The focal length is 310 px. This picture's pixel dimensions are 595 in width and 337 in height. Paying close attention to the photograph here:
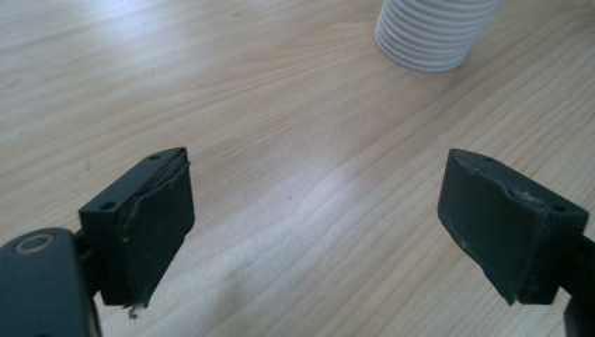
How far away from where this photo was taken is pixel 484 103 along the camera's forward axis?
21.0 centimetres

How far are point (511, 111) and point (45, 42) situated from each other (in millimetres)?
331

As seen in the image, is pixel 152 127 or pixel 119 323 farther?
pixel 152 127

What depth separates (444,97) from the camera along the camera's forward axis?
0.21 metres

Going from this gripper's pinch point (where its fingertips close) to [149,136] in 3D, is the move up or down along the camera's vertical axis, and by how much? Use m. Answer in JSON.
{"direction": "up", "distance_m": 0.021}

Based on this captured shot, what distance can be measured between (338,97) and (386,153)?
52mm

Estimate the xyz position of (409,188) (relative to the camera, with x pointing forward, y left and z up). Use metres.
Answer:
(0.170, -0.062, -0.011)

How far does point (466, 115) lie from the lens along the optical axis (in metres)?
0.20

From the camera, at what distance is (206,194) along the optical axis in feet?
0.53

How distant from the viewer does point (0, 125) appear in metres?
0.18

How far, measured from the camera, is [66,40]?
0.720ft

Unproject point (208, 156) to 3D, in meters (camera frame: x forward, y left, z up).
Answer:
(0.173, 0.051, 0.007)

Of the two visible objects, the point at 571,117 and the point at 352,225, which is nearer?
the point at 352,225

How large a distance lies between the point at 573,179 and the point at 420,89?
105mm

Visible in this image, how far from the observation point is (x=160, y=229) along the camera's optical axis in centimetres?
8.0

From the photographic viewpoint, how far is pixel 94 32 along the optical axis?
226 mm

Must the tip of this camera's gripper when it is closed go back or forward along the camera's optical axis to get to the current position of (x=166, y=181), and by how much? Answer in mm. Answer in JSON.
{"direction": "back", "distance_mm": 28}

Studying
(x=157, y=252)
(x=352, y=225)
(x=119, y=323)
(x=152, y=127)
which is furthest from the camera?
(x=152, y=127)

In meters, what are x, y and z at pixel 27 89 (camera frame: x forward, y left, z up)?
(0.192, 0.172, 0.051)

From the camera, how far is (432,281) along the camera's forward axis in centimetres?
14.3

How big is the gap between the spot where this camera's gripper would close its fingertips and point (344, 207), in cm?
5.5

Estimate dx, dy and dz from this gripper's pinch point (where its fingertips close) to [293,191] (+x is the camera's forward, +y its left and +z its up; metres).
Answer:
(0.053, 0.012, -0.010)

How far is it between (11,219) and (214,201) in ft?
0.32

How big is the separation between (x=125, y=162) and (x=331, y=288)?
0.423 ft

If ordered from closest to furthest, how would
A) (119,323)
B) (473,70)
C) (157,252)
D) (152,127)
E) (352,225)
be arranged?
1. (157,252)
2. (119,323)
3. (352,225)
4. (152,127)
5. (473,70)

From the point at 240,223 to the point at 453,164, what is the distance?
102mm

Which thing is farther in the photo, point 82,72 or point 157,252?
point 82,72
